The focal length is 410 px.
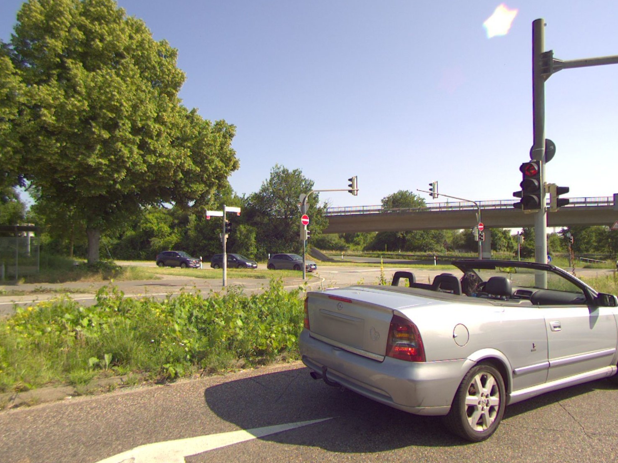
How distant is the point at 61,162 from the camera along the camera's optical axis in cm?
1686

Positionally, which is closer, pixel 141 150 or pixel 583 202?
pixel 141 150

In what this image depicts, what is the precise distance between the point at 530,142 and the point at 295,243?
42.2m

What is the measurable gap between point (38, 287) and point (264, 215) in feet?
116

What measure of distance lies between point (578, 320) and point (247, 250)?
45290 millimetres

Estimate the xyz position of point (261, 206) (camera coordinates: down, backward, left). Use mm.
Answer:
(-2938, -50475, 5915)

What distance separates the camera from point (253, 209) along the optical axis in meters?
52.9

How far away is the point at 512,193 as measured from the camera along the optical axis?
1063cm

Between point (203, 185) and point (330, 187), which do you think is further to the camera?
point (330, 187)

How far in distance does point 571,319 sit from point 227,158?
66.5ft

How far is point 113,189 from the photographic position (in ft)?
70.6

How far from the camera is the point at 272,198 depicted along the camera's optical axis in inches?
1948

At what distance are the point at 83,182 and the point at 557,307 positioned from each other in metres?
19.2

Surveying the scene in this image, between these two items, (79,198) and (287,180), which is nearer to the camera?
(79,198)

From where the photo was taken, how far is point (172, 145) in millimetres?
21257

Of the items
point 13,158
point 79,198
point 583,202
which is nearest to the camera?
point 13,158

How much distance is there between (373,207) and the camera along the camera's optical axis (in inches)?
2264

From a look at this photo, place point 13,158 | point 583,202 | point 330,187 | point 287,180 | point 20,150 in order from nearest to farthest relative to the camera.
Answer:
point 13,158, point 20,150, point 330,187, point 287,180, point 583,202

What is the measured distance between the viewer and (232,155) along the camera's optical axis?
22319 millimetres

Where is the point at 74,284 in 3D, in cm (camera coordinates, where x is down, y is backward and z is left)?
(207, -1588, 943)

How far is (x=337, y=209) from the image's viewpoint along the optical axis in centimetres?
5831

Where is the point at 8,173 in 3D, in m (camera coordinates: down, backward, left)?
(-2.41, -17.12, 13.11)

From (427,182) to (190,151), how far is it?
1895cm
